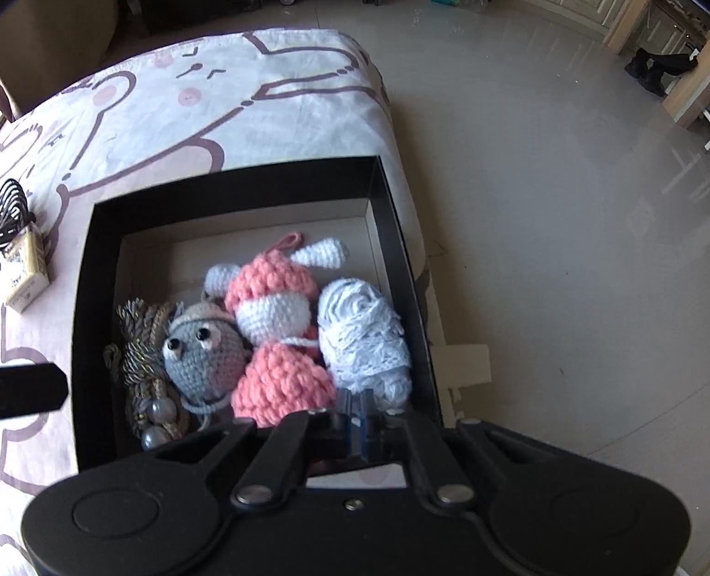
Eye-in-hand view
I want to know how far the surface at (585,281) is from the camera. Roughly is fine. Reply in plain English.
Answer:
The estimated depth of the surface at (585,281) from the camera is 19 in.
Estimate how far from the lens the surface at (538,348) is. Roughly is fine. Reply in plain English.
Answer:
The estimated depth of the surface at (538,348) from the camera is 17 in.
what is the distance from camera to the surface at (192,398) minus the distance to the surface at (266,516)
Roughly is fine. Reply in plain English.
Answer:
The surface at (192,398) is more remote from the camera than the surface at (266,516) by 5 in.
The surface at (443,242) — depth? Roughly is fine. Reply in plain English.
Answer:
The range from the camera to the surface at (443,242) is 19 in.
